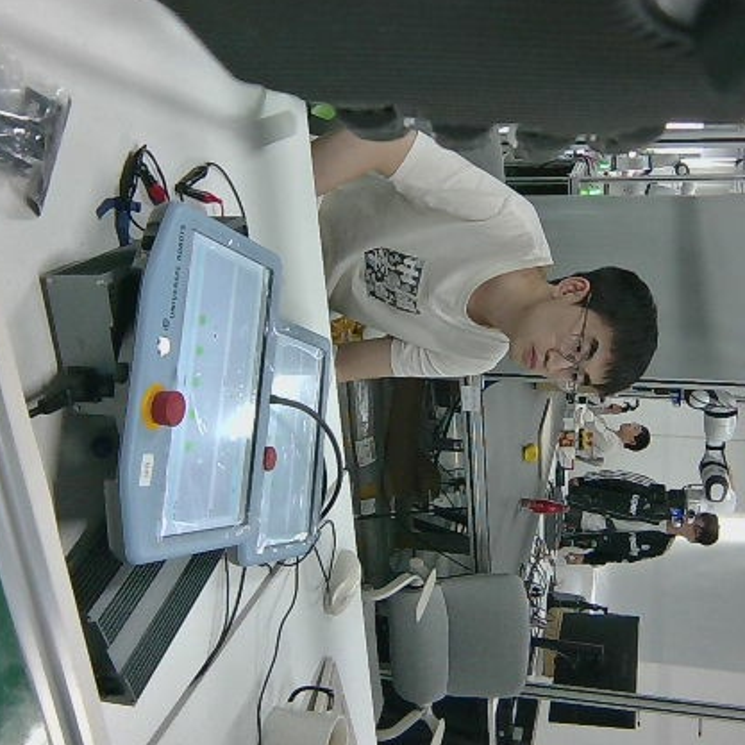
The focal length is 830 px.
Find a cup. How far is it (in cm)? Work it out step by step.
Location: (295, 735)
Opposite edges: (263, 733), (347, 733)
Span in pixels = 347 - 263 = 84 px
True span ≈ 10.6 cm
Distance from the camera = focal length · true span / span in pixels = 830 · 10.6 / 84 = 104.7 cm
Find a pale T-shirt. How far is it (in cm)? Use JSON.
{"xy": [408, 252], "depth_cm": 135.8}
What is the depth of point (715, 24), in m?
0.085
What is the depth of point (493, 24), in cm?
8.7
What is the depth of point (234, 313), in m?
0.809
